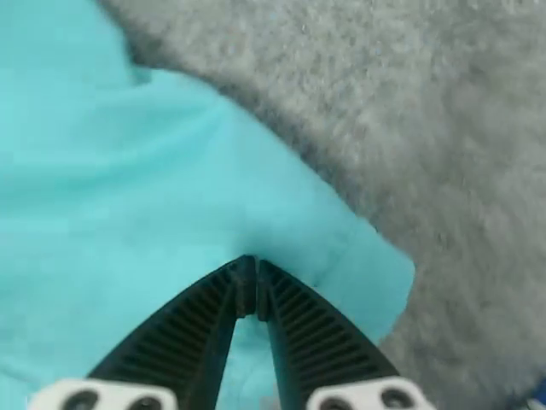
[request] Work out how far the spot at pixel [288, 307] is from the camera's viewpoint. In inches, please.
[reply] Approximately 4.1 inches.
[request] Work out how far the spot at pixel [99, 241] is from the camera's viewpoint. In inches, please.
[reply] Approximately 5.3 inches.
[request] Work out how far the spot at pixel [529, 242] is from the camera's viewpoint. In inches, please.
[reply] Approximately 6.7 inches.
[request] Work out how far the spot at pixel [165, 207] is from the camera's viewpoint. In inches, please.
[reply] Approximately 5.2 inches.
